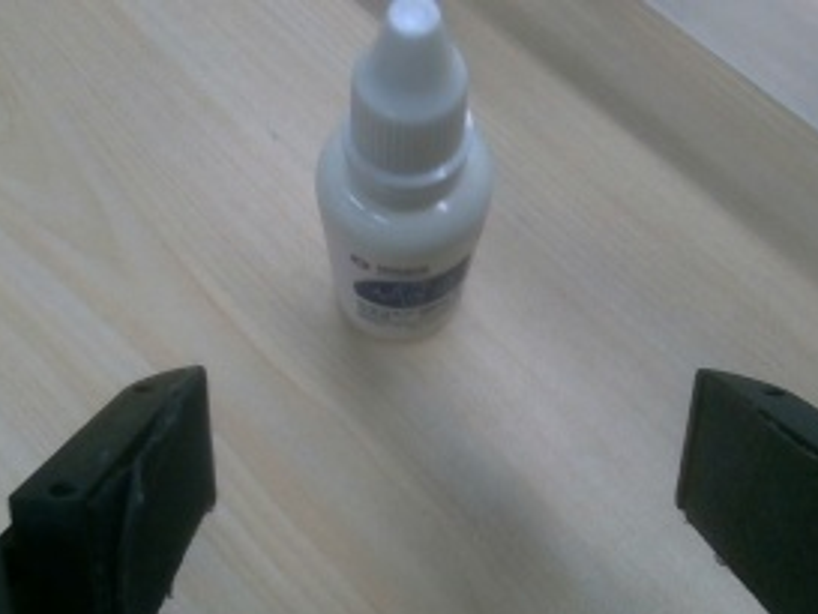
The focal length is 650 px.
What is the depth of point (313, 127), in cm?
17.0
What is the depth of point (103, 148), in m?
0.168
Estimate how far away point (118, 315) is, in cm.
15.5
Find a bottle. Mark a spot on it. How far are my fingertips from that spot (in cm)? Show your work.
Where the fingertips would meet: at (436, 397), depth ≈ 11.2 cm
Bottle: at (403, 187), depth ≈ 10.0 cm
Ahead = object depth − fingertip depth = 10.0 − 11.2 = -1.2 cm
Right of the fingertips ≈ -0.6 cm
Down from the fingertips ≈ -3.3 cm
Straight-line distance = √(ahead² + right² + down²) = √((-1.2)² + (-0.6)² + (-3.3)²) = 3.6 cm
